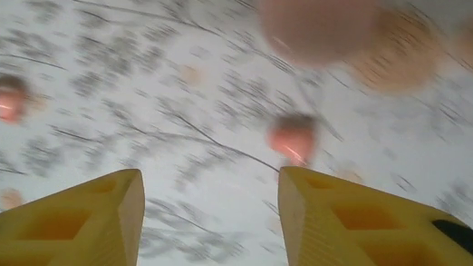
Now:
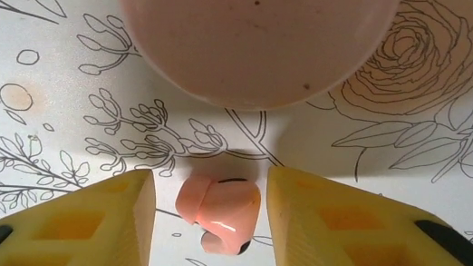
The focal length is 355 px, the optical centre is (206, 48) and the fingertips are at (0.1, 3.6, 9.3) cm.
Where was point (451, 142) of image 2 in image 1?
[426, 113]
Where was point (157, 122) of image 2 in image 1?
[258, 91]
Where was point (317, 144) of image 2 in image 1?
[344, 109]
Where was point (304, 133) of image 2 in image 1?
[336, 101]
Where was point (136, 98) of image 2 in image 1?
[249, 77]
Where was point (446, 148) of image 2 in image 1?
[423, 116]
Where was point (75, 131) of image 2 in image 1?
[213, 97]
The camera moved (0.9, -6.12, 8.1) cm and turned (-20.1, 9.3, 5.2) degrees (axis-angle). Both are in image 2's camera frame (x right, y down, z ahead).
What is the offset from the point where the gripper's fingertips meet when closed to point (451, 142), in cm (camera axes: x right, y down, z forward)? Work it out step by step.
In image 1: (426, 113)
Lens distortion: small
Corrected for the turn = (426, 113) rotated by (20.1, -9.3, -5.2) degrees = (353, -29)
Parallax in y = -29 − 142 = -171 px
Pixels from centre = -29 − 48 = -77 px
Depth = (focal length × move down − pixels from centre × move ahead) / parallax = (355 × (-6.12) − (-77) × 8.1) / (-171) = (-2172.6 − (-623.7)) / (-171) = -1548.9 / (-171) = 9.1 cm
Right of the camera = (x − centre x) × depth / focal length = (451 − 206) × 9.1 / 355 = 6.3 cm
Down from the camera = (y − centre y) × depth / focal length = (142 − 48) × 9.1 / 355 = 2.4 cm
Offset = (right, down, depth) − fingertips = (6.3, 2.4, 9.1) − (0.1, 3.6, 9.3) = (6.2, -1.2, -0.2) cm
Between the fingers? no
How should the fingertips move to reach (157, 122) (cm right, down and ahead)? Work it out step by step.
In image 1: (258, 91)
Lens distortion: small
Corrected for the turn = (258, 91) rotated by (20.1, -9.3, -5.2) degrees = (198, -37)
Parallax in y = -37 − 122 = -159 px
Pixels from centre = -37 − 48 = -85 px
Depth = (focal length × move down − pixels from centre × move ahead) / parallax = (355 × (-6.12) − (-85) × 8.1) / (-159) = (-2172.6 − (-688.5)) / (-159) = -1484.1 / (-159) = 9.3 cm
Right of the camera = (x − centre x) × depth / focal length = (157 − 206) × 9.3 / 355 = -1.3 cm
Down from the camera = (y − centre y) × depth / focal length = (122 − 48) × 9.3 / 355 = 1.9 cm
Offset = (right, down, depth) − fingertips = (-1.3, 1.9, 9.3) − (0.1, 3.6, 9.3) = (-1.4, -1.7, 0.0) cm
Between the fingers? maybe
